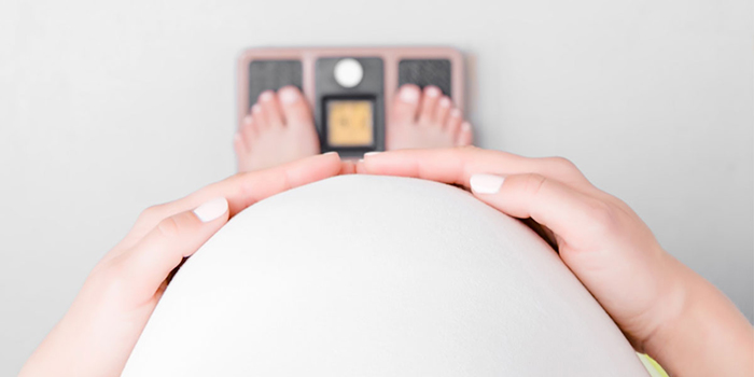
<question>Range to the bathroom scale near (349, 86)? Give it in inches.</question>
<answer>36.5 in</answer>
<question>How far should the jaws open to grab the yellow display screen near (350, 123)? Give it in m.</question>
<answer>0.065 m</answer>
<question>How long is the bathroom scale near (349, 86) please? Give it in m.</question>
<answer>0.278 m</answer>
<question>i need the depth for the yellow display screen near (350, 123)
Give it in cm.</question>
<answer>93.5 cm</answer>
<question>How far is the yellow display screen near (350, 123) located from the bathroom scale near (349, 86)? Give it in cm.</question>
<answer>4.5 cm</answer>
